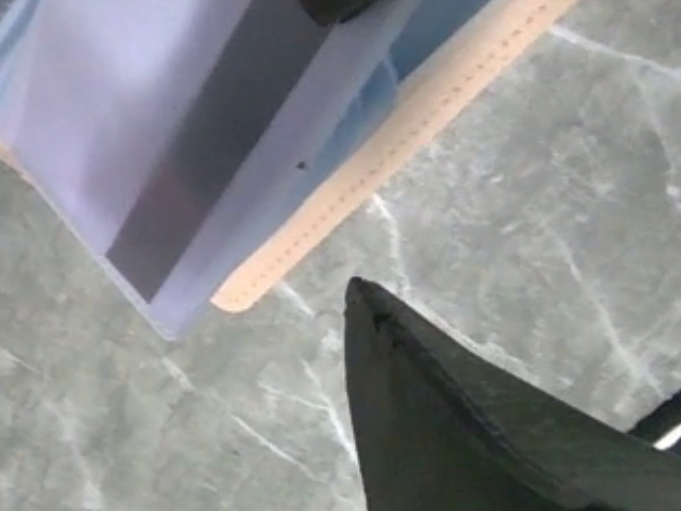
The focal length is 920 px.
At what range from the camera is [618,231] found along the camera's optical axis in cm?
20.3

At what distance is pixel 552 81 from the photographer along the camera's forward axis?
0.183 m

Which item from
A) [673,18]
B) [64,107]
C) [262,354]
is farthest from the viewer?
[262,354]

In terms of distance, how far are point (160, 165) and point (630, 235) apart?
0.346 ft

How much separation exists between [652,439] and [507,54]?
0.355 feet

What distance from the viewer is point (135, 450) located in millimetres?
236

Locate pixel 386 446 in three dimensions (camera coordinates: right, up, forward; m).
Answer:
(0.005, -0.024, 0.121)

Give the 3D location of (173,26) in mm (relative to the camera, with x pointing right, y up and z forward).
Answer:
(-26, 35, 138)

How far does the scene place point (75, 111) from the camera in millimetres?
155

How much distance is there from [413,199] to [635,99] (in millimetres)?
46

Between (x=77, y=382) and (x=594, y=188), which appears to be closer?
(x=594, y=188)

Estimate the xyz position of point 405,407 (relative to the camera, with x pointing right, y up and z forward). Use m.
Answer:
(0.007, -0.017, 0.110)

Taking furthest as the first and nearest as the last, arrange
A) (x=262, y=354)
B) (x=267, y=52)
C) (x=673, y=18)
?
(x=262, y=354), (x=673, y=18), (x=267, y=52)

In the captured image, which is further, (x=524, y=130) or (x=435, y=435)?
(x=524, y=130)

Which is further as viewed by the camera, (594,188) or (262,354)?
(262,354)

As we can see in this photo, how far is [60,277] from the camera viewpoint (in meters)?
0.204

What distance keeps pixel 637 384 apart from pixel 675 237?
0.040 m

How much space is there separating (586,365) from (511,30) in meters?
0.085

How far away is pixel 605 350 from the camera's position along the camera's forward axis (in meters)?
0.221

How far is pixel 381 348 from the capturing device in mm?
122

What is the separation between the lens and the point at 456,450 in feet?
0.298

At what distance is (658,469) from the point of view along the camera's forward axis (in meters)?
0.082
